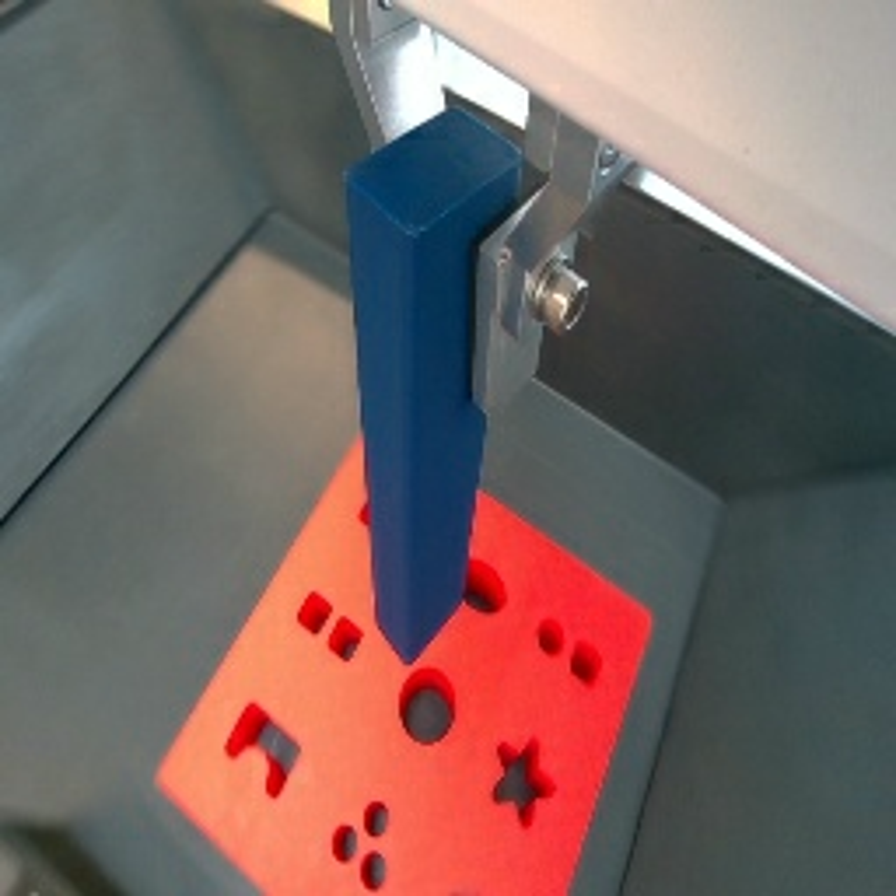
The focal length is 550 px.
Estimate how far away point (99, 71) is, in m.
0.476
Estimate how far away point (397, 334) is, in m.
0.124
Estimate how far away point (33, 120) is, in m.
0.446
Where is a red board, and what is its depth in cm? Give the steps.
Position in the image: (313, 757)
Edges: (252, 619), (585, 820)
Apparent span = sqrt((585 - 252)**2 + (820 - 619)**2) = 389 px
Actual span ~ 22.8 cm
Distance from the camera = focal length * actual span / apparent span = 550 * 22.8 / 389 = 32.2 cm
